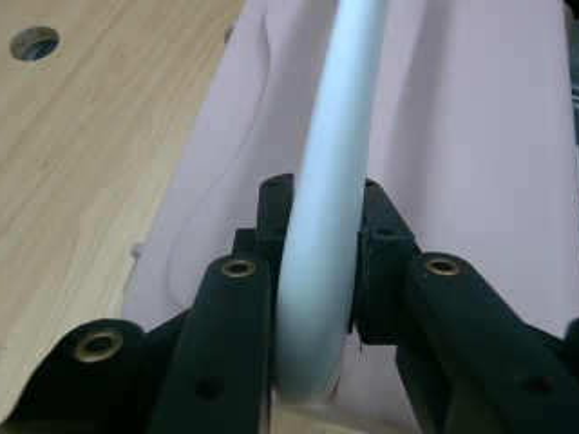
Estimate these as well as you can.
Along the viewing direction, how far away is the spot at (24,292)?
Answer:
29.3 centimetres
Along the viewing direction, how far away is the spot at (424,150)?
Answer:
18.0 centimetres
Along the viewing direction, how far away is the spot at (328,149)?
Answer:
9.5 centimetres
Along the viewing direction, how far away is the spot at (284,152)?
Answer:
18.5 centimetres
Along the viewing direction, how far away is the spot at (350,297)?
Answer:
8.7 centimetres
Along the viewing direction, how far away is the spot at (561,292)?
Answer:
14.9 centimetres
